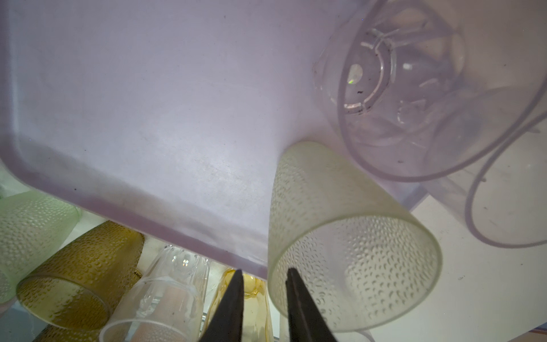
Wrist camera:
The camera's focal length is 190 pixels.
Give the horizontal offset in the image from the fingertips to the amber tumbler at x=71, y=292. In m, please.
Left 0.192 meters.

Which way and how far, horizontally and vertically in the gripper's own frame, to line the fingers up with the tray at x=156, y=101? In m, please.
Left 0.087 meters / up 0.064 meters.

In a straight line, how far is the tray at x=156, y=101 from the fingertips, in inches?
Roughly 6.0 inches.

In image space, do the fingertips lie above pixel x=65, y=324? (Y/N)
Y.

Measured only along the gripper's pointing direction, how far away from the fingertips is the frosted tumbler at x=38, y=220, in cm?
Roughly 7.6 centimeters.

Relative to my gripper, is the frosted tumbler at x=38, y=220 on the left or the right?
Left.

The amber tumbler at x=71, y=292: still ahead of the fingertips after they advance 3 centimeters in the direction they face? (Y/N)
Y.

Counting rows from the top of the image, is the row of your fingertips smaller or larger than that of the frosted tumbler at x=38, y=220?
Larger.

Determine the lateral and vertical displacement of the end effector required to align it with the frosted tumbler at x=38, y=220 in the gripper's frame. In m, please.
Left 0.201 meters / down 0.028 meters.

